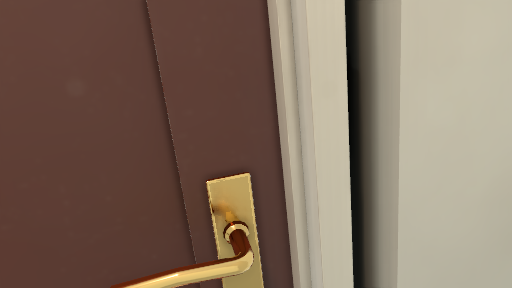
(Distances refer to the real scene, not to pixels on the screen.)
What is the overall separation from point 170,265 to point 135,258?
0.118 feet

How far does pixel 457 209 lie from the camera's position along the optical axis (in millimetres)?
384

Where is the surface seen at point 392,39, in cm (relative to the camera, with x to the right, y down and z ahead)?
(9.8, -7.5, 32.9)

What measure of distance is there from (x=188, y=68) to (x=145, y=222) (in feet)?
0.52

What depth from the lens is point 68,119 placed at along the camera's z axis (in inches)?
15.32

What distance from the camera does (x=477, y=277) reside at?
0.42m

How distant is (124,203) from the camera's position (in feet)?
1.40

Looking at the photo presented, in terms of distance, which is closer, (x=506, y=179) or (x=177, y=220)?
(x=506, y=179)

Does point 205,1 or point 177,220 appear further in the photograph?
point 177,220

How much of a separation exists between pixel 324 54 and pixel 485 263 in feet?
0.81

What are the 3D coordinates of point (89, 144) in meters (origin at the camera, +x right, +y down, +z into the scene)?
(-0.146, 0.000, 0.401)

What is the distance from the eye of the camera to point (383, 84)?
0.35 meters

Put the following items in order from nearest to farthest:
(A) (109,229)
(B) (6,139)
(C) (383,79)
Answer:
1. (C) (383,79)
2. (B) (6,139)
3. (A) (109,229)

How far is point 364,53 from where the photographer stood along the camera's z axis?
0.38 meters

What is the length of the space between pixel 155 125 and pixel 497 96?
28.2 centimetres

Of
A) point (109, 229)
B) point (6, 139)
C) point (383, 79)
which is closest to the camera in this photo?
point (383, 79)

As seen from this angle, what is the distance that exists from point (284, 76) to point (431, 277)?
8.63 inches

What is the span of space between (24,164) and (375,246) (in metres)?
0.32

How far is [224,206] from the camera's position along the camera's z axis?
432mm

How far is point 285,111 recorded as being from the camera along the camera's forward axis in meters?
0.39

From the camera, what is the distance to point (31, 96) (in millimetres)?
376

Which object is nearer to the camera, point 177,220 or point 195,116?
point 195,116

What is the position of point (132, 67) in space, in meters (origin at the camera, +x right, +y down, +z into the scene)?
(-0.104, -0.065, 0.387)
